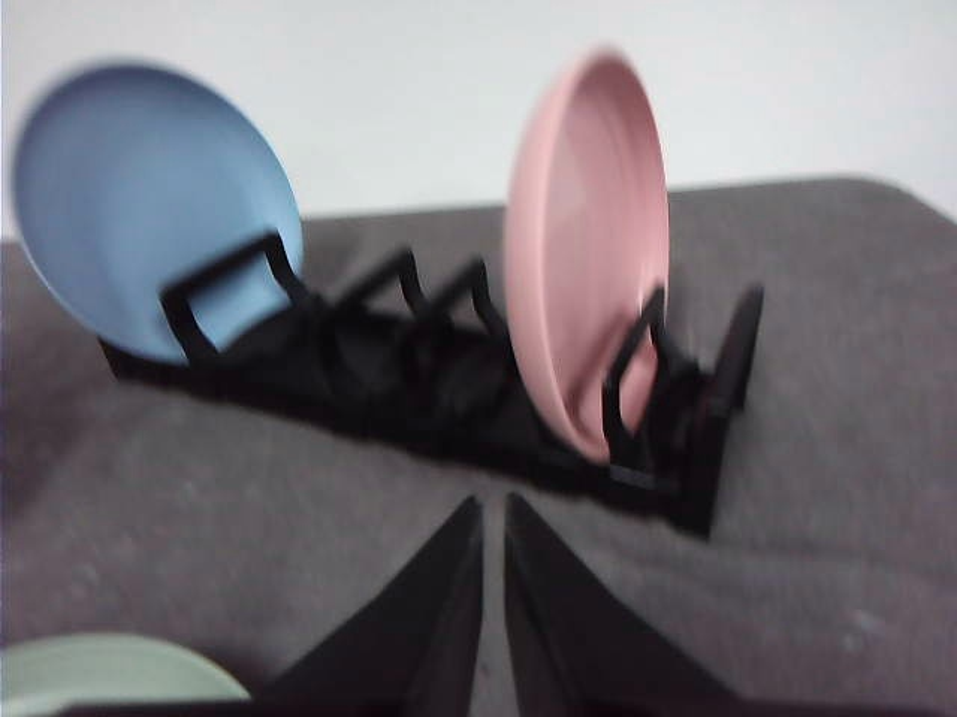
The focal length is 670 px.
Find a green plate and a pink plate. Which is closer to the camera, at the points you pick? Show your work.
Green plate: pixel (51, 672), depth: about 25.9 cm
Pink plate: pixel (586, 220), depth: about 37.0 cm
Depths: 25.9 < 37.0
Answer: green plate
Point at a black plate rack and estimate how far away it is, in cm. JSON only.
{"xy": [420, 381], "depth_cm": 37.3}
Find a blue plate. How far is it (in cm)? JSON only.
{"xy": [144, 178], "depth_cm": 45.1}
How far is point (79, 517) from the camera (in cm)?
35.8
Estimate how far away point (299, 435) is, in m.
0.405
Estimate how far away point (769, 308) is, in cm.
50.0
